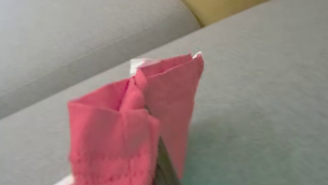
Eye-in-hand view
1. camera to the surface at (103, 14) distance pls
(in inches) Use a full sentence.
The range from the camera to the surface at (103, 14) is 19.1 in.
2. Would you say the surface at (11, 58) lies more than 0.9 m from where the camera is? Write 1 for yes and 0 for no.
0
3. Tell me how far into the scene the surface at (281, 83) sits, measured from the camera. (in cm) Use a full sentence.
The estimated depth of the surface at (281, 83) from the camera is 22.2 cm.
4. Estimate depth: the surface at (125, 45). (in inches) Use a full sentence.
Along the camera's viewing axis, the surface at (125, 45) is 17.6 in out.
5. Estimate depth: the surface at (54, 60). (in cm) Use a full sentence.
The range from the camera to the surface at (54, 60) is 43.0 cm.
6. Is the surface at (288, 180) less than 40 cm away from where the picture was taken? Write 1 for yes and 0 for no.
1
